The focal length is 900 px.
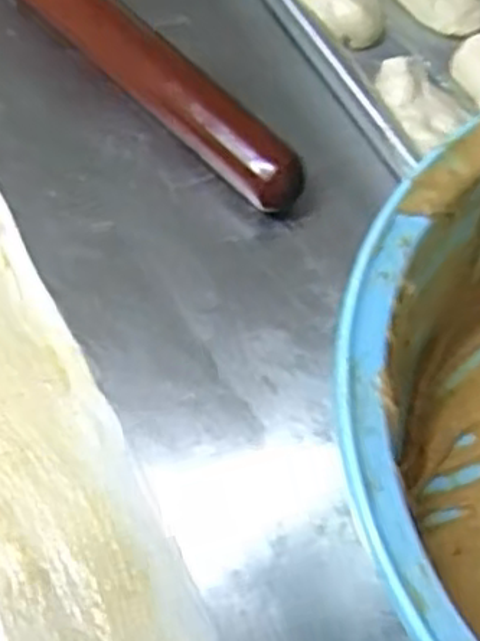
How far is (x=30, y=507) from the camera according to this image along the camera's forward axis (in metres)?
0.472

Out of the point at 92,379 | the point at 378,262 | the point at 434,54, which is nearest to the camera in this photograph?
the point at 378,262

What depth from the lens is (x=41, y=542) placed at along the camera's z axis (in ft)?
1.523

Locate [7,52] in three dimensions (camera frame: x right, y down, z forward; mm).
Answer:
(-153, -176, 602)

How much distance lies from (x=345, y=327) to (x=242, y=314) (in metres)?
0.164

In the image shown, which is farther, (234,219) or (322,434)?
(234,219)

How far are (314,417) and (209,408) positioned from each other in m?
0.060

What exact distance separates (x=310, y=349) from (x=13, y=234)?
19.1cm

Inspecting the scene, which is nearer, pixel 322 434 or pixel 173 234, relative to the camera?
pixel 322 434

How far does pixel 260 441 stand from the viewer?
50.0 cm

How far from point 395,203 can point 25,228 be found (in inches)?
9.57

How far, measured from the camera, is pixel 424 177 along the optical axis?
1.369ft

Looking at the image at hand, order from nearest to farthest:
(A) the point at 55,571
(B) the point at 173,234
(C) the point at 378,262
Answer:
1. (C) the point at 378,262
2. (A) the point at 55,571
3. (B) the point at 173,234

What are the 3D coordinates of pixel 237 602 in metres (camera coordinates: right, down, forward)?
(-0.001, 0.145, 0.459)

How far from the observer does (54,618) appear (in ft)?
1.469

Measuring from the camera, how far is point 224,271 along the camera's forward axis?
54.8 centimetres

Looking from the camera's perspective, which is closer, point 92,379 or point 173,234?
point 92,379

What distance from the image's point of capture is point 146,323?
0.525 meters

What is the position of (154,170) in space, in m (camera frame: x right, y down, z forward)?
(-0.054, -0.094, 0.576)

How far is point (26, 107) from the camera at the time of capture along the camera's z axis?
58.6 centimetres

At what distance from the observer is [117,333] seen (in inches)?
20.49

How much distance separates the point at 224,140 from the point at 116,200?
0.250ft

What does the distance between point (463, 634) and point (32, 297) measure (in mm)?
309
